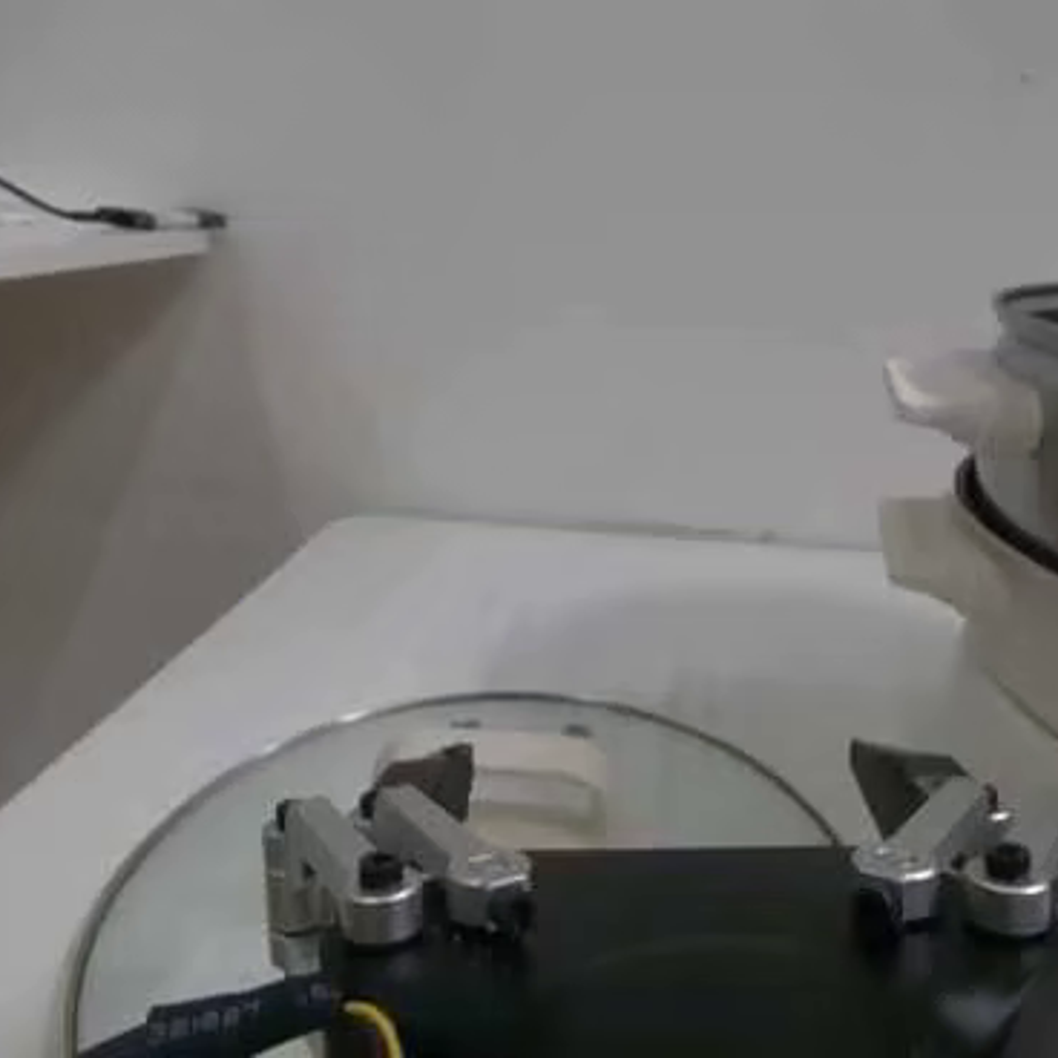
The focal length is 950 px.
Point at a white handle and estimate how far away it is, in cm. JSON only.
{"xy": [955, 395], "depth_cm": 31.5}
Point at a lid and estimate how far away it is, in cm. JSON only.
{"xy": [602, 777], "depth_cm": 32.3}
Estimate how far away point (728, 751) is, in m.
0.443
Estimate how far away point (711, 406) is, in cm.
68.0
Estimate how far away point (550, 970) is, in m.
0.147
